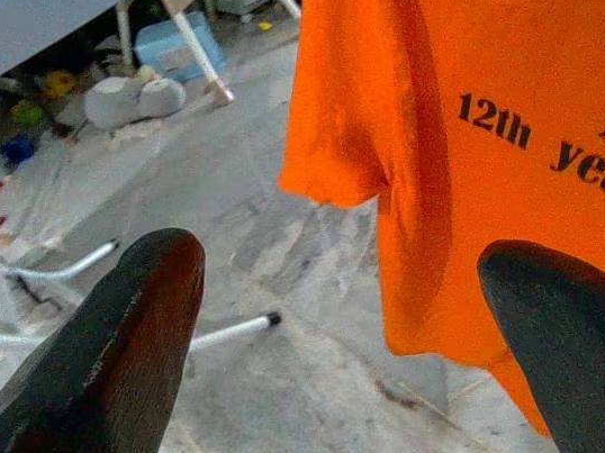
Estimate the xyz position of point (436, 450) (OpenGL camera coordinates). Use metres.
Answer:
(0.212, -0.353, -0.705)

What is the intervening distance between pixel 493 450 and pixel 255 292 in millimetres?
536

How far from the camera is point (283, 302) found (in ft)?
3.123

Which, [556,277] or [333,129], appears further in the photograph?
[333,129]

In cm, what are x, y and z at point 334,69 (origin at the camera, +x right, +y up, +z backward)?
(1.9, 9.3, -27.1)

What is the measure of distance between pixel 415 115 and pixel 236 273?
82.1 centimetres

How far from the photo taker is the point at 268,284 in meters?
0.994

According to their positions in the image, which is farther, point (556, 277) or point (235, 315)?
point (235, 315)

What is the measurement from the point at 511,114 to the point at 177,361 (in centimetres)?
21.6

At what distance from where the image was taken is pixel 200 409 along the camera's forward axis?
2.763 feet

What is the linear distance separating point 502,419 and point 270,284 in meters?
0.514

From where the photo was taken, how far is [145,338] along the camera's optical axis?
0.069m

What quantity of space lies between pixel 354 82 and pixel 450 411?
643 mm

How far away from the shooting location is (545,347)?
0.253ft

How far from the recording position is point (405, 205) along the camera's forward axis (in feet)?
1.000

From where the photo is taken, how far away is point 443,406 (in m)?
0.744

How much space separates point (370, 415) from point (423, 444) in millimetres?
96

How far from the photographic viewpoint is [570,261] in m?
0.081

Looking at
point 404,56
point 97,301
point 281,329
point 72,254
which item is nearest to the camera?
point 97,301

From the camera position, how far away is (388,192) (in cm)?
32.4

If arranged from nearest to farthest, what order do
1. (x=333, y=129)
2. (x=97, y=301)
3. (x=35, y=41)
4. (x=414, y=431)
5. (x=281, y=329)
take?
(x=97, y=301), (x=333, y=129), (x=35, y=41), (x=414, y=431), (x=281, y=329)

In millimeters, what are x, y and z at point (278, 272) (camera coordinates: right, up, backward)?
(-52, -102, -1009)

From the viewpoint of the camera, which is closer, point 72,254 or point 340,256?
point 340,256
